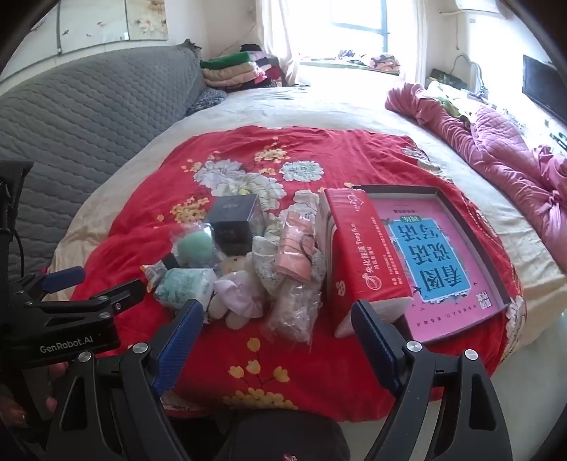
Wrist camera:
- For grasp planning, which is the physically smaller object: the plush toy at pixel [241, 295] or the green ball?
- The green ball
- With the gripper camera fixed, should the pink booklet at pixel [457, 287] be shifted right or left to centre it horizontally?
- Left
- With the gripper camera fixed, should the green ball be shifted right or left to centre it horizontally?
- Right
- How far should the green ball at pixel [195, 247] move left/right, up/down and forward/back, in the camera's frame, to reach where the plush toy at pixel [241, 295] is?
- 71 millimeters right, 55 millimeters down, 39 millimeters back
